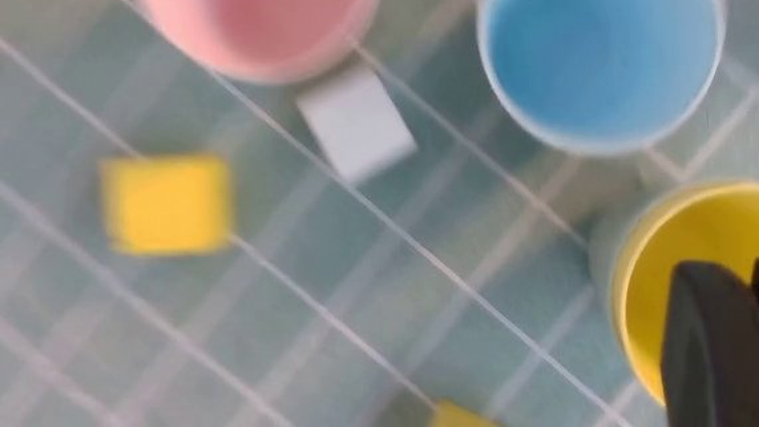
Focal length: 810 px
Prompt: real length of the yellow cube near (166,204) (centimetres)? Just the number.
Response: 5.2

